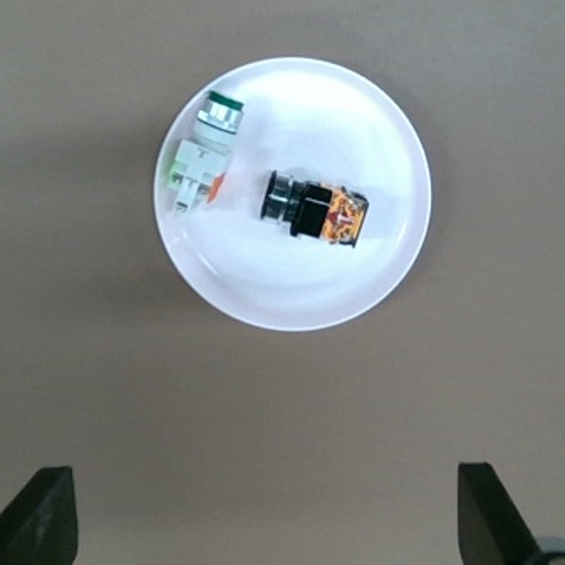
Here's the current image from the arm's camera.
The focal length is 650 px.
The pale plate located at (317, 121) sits 0.438 meters from the camera.
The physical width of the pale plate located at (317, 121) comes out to 0.185 meters.
